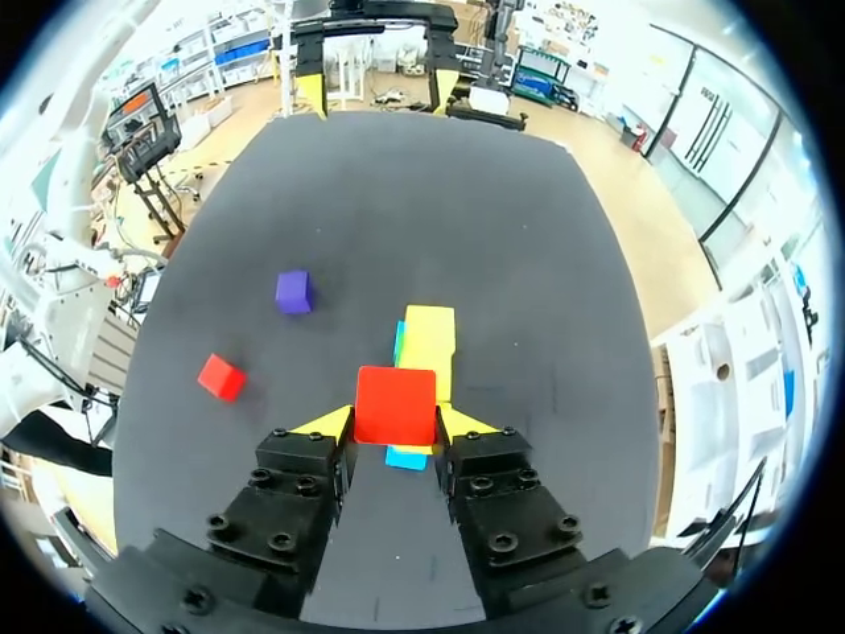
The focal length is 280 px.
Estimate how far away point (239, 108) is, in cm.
220.0
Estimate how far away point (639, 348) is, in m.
0.27
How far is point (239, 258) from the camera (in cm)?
29.5
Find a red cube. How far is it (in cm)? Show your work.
Location: (398, 406)
Opposite edges: (354, 406), (436, 406)
Size in pixels = 436 - 354 = 82 px
Actual size: about 3.0 cm
Distance = focal length * actual size / size in pixels = 280 * 3.0 / 82 = 10.2 cm
